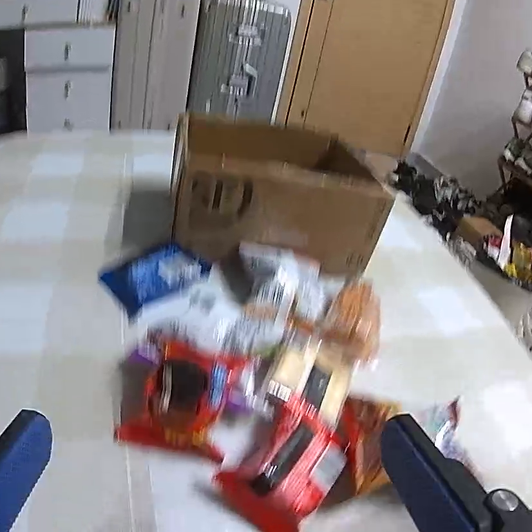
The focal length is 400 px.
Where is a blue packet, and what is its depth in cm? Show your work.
Pixel: (156, 275)
Edges: (114, 296), (193, 254)
Span in the image = √((193 − 114)² + (296 − 254)²) = 89 px
Physical span ≈ 8.2 cm
Depth = focal length × physical span / span in the image = 400 × 8.2 / 89 = 36.9 cm
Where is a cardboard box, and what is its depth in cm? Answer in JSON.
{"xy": [299, 190], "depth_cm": 34.9}
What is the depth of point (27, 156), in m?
0.552
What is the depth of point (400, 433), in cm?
9.5
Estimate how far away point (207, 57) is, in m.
1.364
